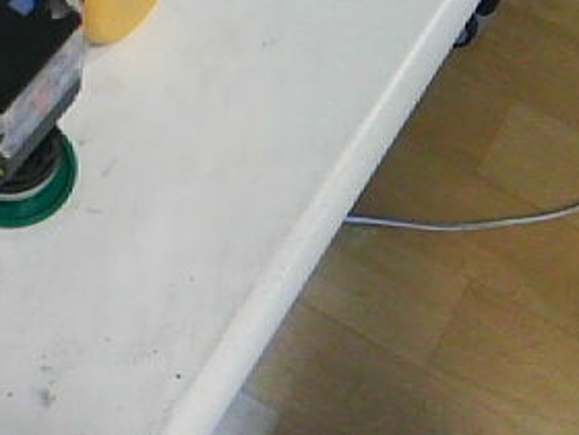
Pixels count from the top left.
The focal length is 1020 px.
From where this photo was taken, how far away is the spot at pixel [251, 152]? 13.1 inches
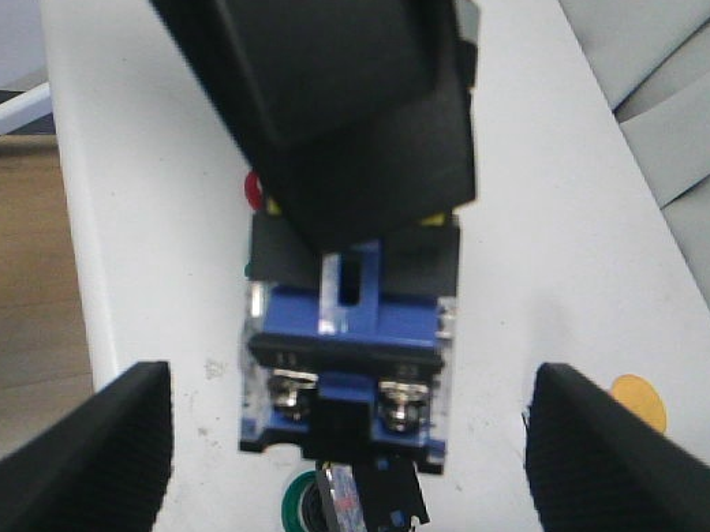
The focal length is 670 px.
From where this photo was taken, how far away is the spot at pixel [239, 489]? 13.2 inches
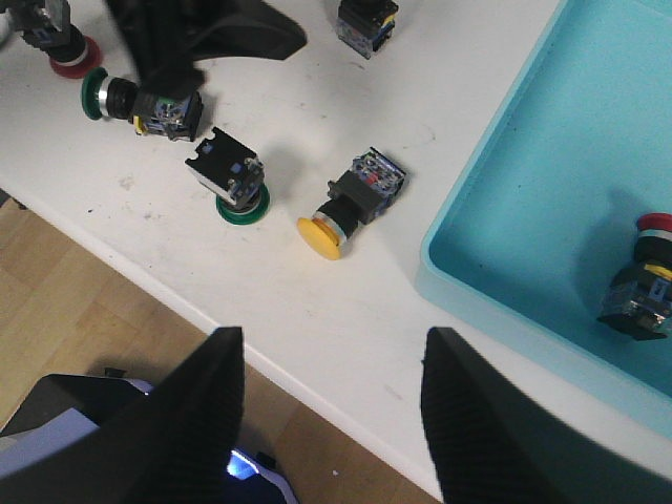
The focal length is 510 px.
From where this photo was taken, how far away is the spot at pixel [652, 164]? 14.9 inches
